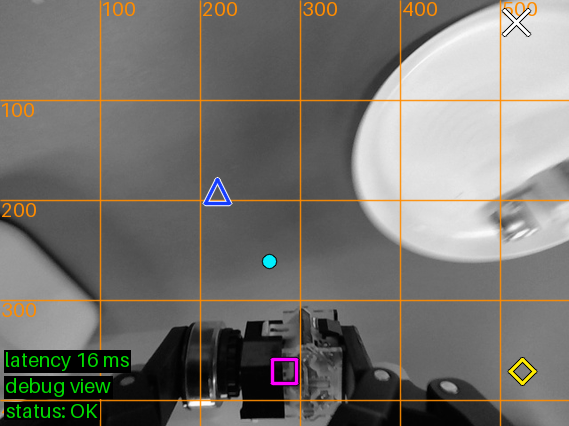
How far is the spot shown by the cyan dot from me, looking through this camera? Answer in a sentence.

It's 13.5 inches away.

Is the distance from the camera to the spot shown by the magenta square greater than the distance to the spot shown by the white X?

no

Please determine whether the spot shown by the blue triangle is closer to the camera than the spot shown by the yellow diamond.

yes

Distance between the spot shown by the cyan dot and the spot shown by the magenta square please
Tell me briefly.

Just about 8.4 inches.

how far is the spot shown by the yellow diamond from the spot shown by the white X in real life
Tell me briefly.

Around 15.0 inches.

